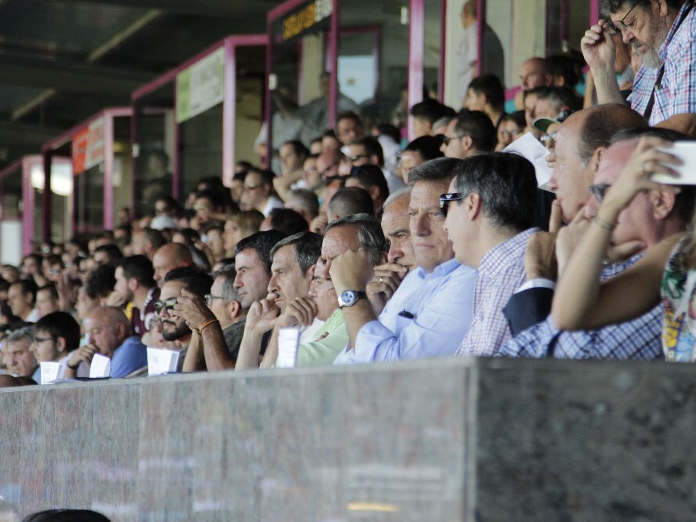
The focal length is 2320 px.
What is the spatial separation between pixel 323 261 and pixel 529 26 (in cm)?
596

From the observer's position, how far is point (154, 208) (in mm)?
26425

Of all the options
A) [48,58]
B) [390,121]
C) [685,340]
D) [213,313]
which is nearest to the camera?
[685,340]

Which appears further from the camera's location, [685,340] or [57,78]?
[57,78]

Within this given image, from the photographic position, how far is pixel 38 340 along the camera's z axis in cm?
1358

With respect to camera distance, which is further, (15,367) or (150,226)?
(150,226)

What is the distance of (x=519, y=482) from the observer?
10.8ft

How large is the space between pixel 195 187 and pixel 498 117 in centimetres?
1331

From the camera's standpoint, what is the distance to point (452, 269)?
663cm

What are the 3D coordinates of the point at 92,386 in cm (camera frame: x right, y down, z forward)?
(-74, 36, 671)

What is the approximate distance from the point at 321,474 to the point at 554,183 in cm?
162

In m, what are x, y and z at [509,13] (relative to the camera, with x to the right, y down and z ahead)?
(0.98, -1.50, 14.08)

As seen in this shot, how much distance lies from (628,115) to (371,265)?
112 inches

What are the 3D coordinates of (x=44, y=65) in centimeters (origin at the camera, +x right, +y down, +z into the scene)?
(-401, -258, 3060)

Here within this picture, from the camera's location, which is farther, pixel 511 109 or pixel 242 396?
pixel 511 109

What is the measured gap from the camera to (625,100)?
25.1ft

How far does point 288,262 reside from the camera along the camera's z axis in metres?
8.91

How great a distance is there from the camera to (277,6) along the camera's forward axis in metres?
23.2

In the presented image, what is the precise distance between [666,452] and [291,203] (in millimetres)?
9669

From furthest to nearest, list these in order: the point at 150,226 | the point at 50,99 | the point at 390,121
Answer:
the point at 50,99
the point at 150,226
the point at 390,121

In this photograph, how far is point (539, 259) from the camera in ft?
16.8

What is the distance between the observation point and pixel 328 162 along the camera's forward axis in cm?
1359

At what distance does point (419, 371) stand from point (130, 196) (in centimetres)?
2625
